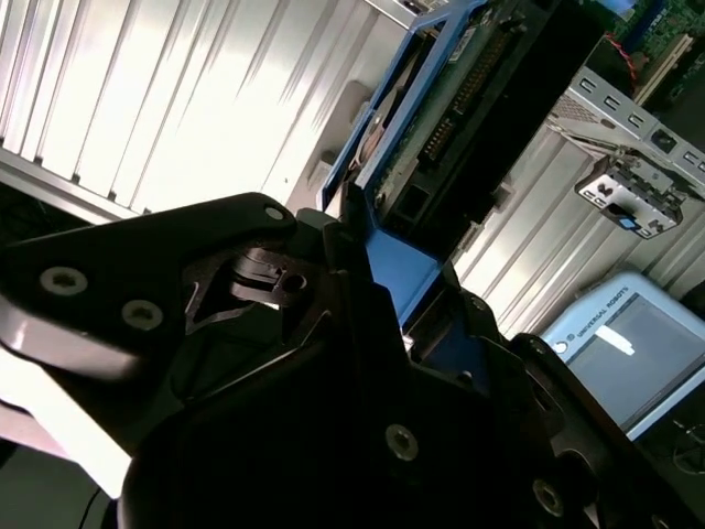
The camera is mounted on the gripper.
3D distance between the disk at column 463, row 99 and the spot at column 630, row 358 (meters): 0.570
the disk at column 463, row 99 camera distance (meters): 0.122
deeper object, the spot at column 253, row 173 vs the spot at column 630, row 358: spot at column 630, row 358
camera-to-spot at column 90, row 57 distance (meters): 0.419
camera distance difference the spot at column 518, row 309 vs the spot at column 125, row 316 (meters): 0.484
